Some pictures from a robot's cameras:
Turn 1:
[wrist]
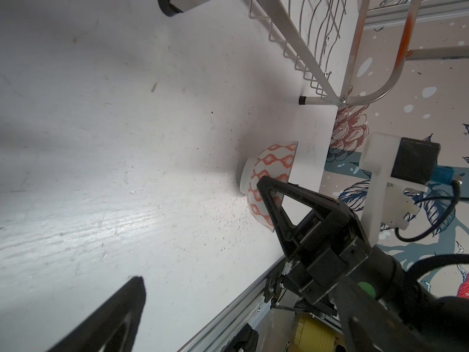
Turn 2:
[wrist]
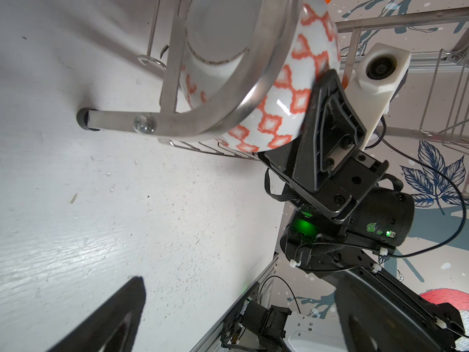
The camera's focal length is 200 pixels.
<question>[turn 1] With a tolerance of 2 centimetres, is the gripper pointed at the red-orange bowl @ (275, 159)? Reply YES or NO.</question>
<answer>NO</answer>
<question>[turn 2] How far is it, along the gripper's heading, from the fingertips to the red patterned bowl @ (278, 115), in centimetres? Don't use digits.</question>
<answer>Five centimetres</answer>
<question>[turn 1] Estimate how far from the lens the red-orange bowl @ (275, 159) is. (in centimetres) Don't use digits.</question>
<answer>Twenty-three centimetres</answer>
